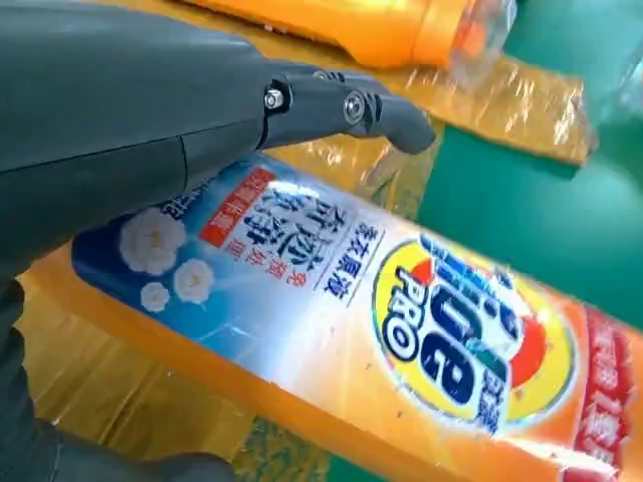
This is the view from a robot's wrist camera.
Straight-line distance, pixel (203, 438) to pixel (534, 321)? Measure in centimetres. 12.0 centimetres.
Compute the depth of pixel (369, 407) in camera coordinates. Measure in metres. 0.112 metres.
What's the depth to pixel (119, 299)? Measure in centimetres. 11.7 centimetres.
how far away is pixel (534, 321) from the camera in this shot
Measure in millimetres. 126 millimetres.
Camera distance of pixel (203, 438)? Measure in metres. 0.156 metres.
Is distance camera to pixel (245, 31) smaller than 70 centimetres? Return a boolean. True
